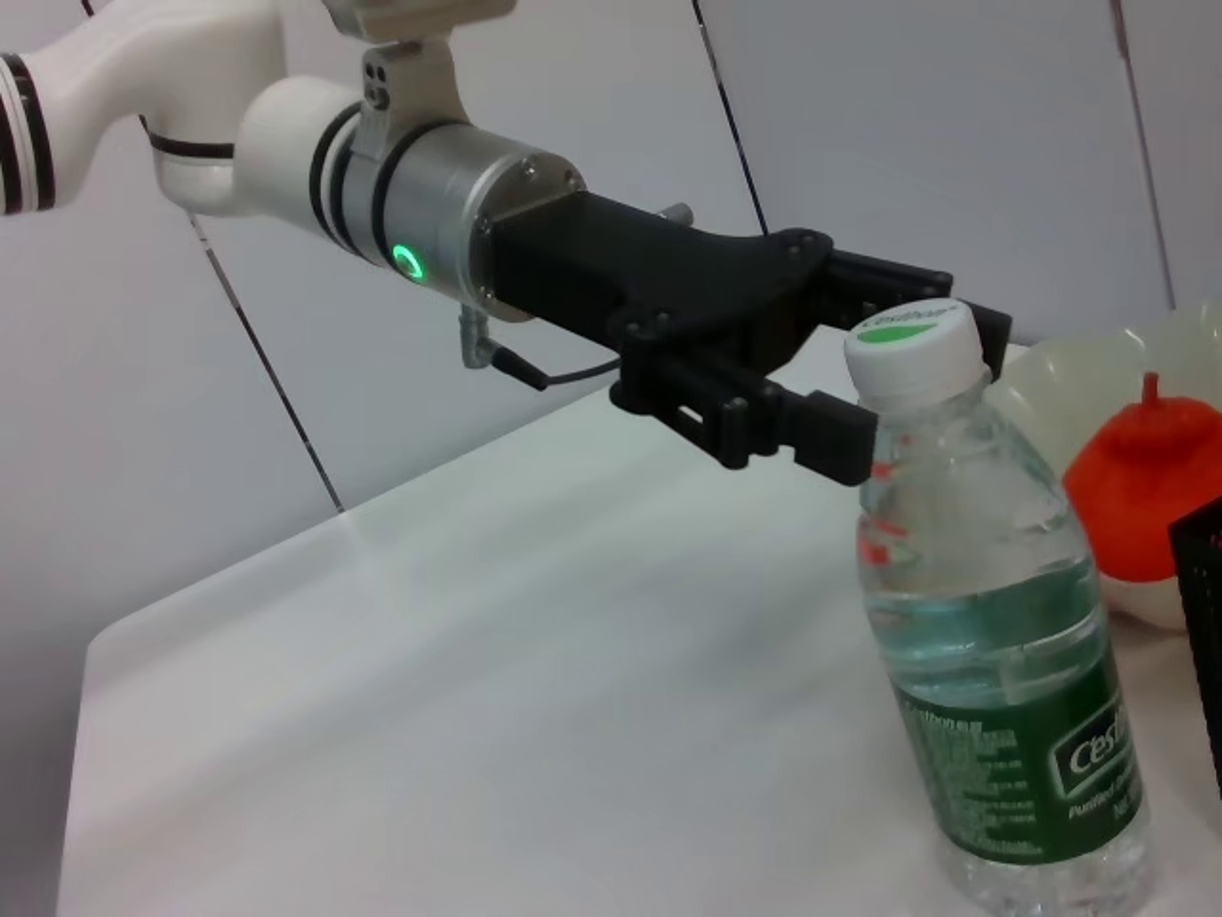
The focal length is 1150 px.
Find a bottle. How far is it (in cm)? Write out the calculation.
Pixel: (1003, 660)
Opposite edges: (876, 641), (1098, 592)
Size in pixels = √((1098 − 876)² + (641 − 592)²) = 227 px
Physical size ≈ 5.8 cm
Depth = focal length × physical size / size in pixels = 1150 × 5.8 / 227 = 29.4 cm
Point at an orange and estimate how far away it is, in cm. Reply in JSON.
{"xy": [1146, 480], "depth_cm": 42.1}
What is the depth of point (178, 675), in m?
0.703
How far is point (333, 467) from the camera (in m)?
0.879
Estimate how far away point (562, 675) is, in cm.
54.7
